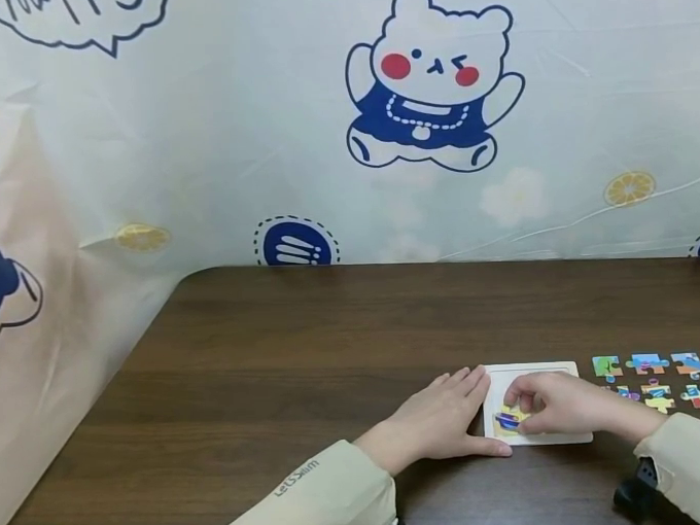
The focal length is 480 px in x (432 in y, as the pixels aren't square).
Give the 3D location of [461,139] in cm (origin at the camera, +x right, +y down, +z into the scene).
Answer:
(12.8, -15.9, 56.3)

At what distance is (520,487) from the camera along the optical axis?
416 mm

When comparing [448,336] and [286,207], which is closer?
[448,336]

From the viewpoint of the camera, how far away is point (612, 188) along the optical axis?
1.827 feet

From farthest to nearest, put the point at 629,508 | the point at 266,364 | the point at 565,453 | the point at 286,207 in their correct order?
the point at 286,207 > the point at 266,364 > the point at 565,453 > the point at 629,508

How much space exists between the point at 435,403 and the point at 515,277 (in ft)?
0.994

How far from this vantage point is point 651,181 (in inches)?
21.08

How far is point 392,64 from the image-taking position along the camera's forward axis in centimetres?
51.4

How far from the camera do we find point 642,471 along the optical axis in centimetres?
32.8

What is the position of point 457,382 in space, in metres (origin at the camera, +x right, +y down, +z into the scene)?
(0.110, 0.141, 0.496)

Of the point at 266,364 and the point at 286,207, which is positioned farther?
the point at 286,207

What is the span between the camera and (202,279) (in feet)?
2.661

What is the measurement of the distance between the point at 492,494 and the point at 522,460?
0.155 ft

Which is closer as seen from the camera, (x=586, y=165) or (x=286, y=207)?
(x=586, y=165)

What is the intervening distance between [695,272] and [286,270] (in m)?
0.613

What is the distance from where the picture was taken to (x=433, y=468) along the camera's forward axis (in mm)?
454

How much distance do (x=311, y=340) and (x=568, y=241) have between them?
38.0cm

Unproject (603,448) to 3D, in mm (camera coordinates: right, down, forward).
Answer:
(245, 205, 422)

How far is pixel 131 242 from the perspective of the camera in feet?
2.342

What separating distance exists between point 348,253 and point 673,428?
0.512 metres

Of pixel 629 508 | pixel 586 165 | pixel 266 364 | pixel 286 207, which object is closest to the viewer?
pixel 629 508

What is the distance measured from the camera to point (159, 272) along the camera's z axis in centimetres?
76.9

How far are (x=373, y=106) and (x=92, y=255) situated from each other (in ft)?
1.319
